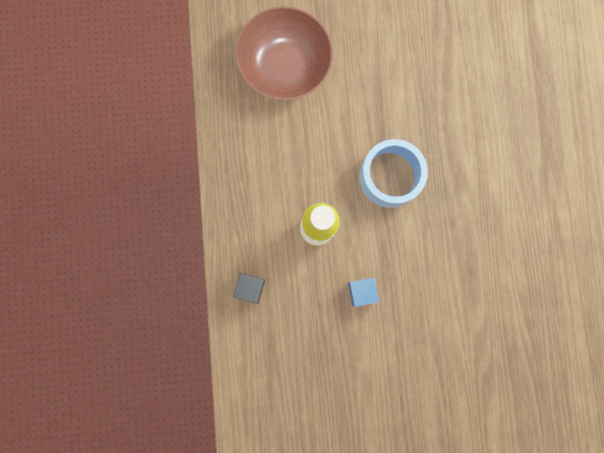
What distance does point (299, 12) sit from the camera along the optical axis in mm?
884

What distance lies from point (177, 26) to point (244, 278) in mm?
1176

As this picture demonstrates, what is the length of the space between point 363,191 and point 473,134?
0.642 ft

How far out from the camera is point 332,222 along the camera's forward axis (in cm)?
74.4

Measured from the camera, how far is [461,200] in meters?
0.902

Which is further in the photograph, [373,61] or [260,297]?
[373,61]

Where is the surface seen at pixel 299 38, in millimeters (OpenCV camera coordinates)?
(-3, -290, 913)

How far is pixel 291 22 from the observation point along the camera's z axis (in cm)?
90.1

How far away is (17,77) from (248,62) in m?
1.140

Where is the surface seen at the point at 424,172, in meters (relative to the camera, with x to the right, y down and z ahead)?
(0.178, -0.079, 0.856)

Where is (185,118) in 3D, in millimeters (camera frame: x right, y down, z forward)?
(-340, -316, 1742)

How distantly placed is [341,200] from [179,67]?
1.049m

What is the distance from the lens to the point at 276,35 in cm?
91.3

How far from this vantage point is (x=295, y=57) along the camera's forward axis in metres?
0.915

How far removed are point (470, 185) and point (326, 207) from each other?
0.924 feet

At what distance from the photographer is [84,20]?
176.5 cm

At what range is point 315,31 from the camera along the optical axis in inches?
35.20

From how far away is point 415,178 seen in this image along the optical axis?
893 millimetres

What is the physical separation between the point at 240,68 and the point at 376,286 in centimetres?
37.4
